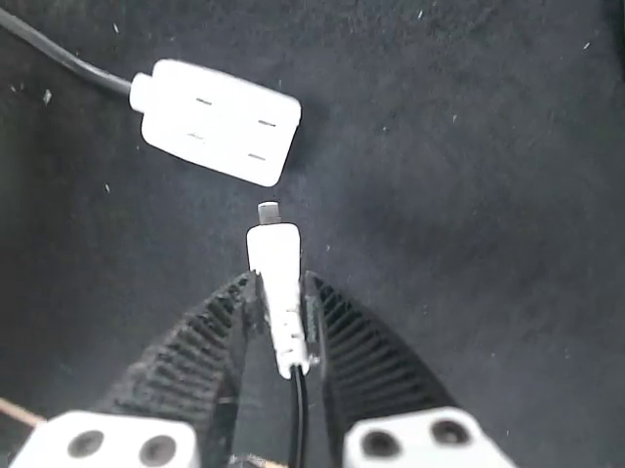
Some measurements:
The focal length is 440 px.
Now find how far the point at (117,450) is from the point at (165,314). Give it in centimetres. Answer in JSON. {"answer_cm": 12.3}
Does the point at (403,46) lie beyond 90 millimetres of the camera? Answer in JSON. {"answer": true}
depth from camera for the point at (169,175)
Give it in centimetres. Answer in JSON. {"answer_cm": 17.1}
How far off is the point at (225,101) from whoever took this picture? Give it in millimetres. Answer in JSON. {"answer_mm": 146}
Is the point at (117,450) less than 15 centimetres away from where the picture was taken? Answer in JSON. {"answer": true}
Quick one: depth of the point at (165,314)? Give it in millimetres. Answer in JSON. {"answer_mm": 190}
